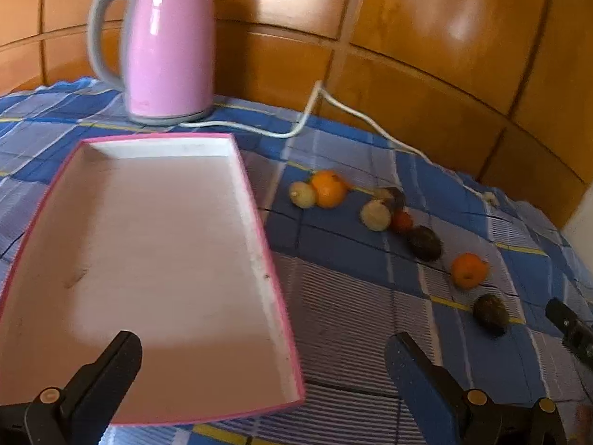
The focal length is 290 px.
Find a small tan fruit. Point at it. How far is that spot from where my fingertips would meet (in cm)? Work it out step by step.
Where the fingertips would meet: pixel (262, 322), depth ≈ 13.1 cm
Small tan fruit: pixel (374, 214), depth ≈ 29.4 cm
Forward = object depth − fingertip depth = 29.4 − 13.1 = 16.3 cm
Right of the fingertips ≈ 11.9 cm
Down from the fingertips ≈ -6.8 cm
Total distance = √(forward² + right² + down²) = √(16.3² + 11.9² + (-6.8)²) = 21.3 cm
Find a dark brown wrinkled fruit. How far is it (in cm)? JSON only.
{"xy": [424, 242], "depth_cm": 27.8}
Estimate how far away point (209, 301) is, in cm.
19.9
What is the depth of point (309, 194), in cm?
29.1
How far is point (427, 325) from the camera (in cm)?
22.2
